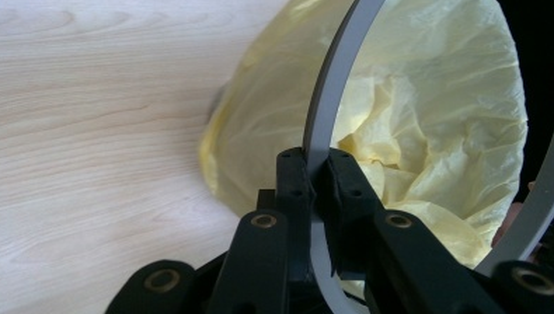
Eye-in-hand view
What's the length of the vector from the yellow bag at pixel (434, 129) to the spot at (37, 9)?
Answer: Approx. 38.5 centimetres.
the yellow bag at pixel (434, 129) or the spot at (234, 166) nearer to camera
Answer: The spot at (234, 166).
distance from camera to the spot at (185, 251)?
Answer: Approx. 37.8 centimetres.
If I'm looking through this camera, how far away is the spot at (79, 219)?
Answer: Approx. 31.8 centimetres.
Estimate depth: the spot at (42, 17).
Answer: Approx. 28.5 centimetres.
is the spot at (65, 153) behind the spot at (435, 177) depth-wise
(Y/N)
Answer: Y.
